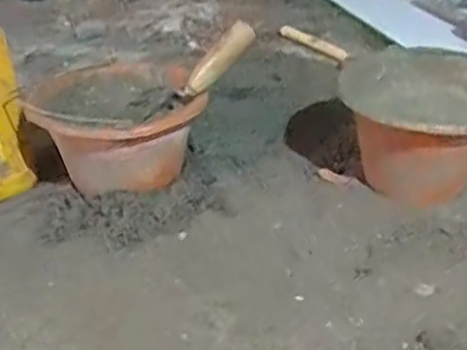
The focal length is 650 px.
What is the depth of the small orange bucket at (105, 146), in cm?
98.8
